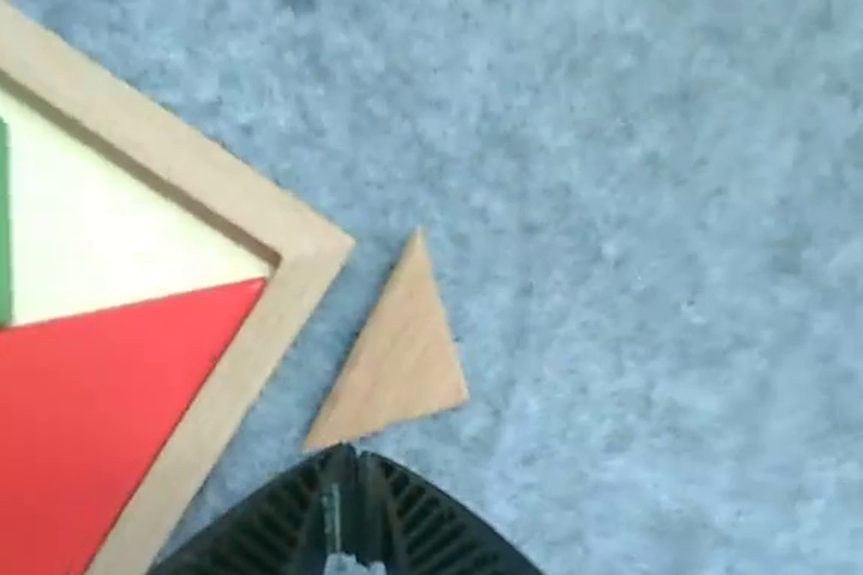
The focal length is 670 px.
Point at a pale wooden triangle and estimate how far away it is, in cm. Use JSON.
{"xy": [399, 354], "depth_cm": 13.4}
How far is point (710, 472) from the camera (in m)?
0.146
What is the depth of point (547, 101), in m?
0.131
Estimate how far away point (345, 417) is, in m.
0.135
